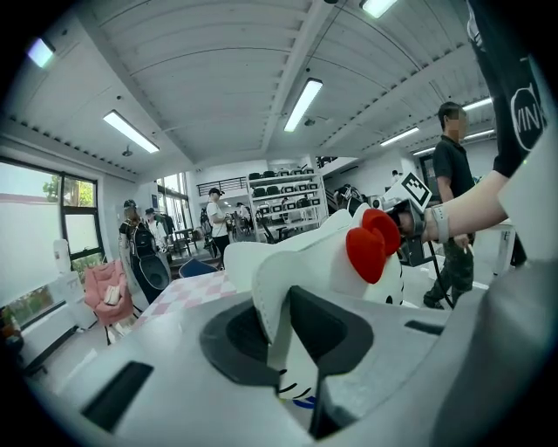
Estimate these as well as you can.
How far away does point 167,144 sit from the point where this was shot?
It's roughly 2.048 m from the lens.
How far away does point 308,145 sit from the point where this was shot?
It's roughly 3.753 m from the lens.
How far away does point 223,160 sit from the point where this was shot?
It's roughly 3.306 m from the lens.
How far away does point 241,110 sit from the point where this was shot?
It's roughly 1.867 m from the lens.
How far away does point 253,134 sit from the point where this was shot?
It's roughly 2.754 m from the lens.
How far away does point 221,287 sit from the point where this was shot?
It's roughly 0.508 m from the lens.
